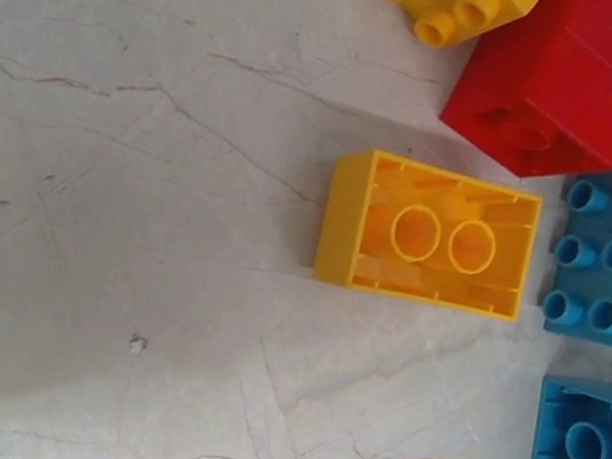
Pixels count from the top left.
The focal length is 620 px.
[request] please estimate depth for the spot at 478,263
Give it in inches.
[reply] 6.1 in.
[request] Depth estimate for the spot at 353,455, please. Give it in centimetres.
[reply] 16.7 cm.
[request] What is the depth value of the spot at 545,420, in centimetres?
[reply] 19.0 cm.
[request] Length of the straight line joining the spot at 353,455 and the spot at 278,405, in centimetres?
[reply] 2.7 cm.
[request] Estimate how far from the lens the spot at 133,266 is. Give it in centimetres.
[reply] 14.2 cm.
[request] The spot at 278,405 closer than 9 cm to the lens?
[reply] No.
